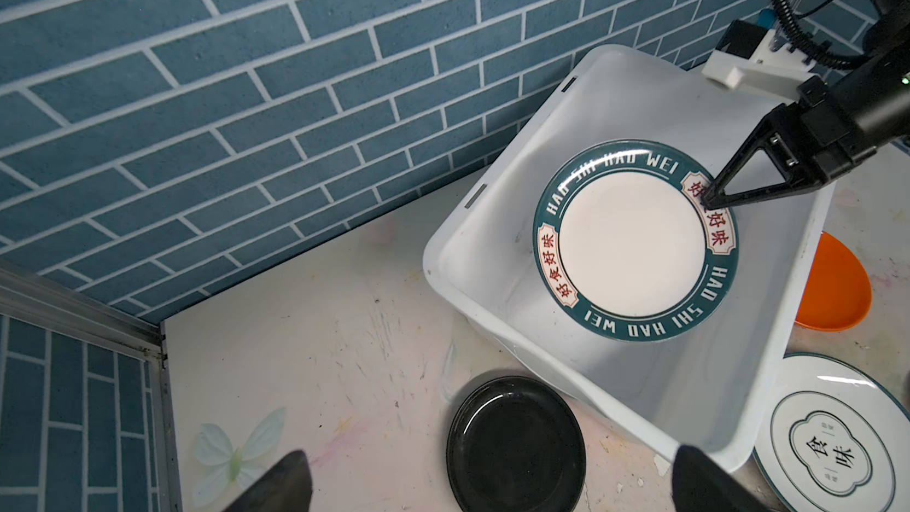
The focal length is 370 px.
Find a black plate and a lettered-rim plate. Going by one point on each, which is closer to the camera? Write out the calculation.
Black plate: at (515, 457), depth ≈ 40.4 cm
Lettered-rim plate: at (640, 156), depth ≈ 35.3 cm
Compare the depths: 35.3 < 40.4
Closer to the camera: lettered-rim plate
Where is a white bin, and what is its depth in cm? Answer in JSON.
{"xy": [683, 390], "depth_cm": 40.9}
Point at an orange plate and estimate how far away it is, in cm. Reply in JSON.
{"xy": [836, 297], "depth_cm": 47.1}
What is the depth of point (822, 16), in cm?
67.7
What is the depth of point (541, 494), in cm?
38.7
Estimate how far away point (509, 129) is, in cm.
60.2
